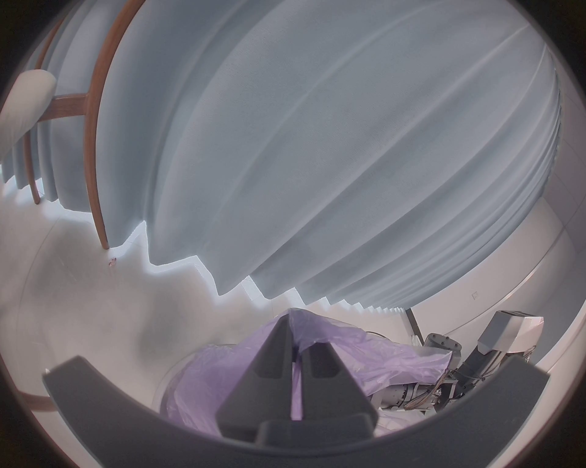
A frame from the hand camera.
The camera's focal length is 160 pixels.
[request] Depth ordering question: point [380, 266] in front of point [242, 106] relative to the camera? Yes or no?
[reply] No
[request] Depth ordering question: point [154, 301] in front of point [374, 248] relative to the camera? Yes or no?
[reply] Yes
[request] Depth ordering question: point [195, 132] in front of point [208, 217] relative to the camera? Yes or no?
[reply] Yes
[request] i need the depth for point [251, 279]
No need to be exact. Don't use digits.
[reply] Fifty-nine centimetres
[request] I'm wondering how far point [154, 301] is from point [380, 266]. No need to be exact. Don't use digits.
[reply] Sixty-nine centimetres
